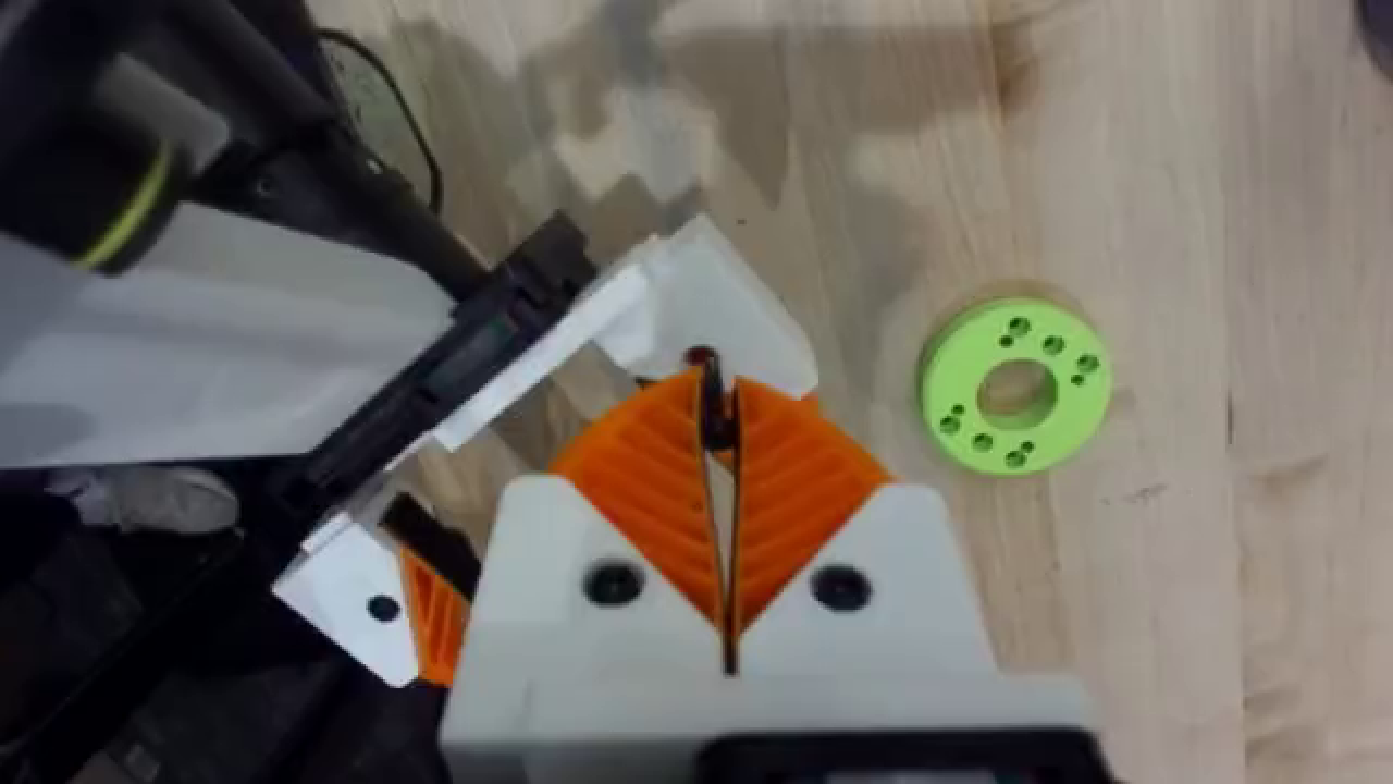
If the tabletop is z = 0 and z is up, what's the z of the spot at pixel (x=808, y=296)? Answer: Its height is 0.000m.
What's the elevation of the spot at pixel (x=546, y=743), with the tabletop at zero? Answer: Its height is 0.328m.
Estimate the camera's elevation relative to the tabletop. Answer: It's 0.386m up.
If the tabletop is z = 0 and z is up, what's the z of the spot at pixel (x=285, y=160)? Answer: Its height is 0.186m.
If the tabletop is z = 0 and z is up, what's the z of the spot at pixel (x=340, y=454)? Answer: It's 0.198m up.
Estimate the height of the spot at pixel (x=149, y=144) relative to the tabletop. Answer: Its height is 0.293m.
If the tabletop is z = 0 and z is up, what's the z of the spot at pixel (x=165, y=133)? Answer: It's 0.289m up.
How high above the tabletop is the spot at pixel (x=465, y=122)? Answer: It's 0.000m up.
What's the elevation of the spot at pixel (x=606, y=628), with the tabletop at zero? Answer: It's 0.314m up.
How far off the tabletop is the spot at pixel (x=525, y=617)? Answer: Its height is 0.313m.
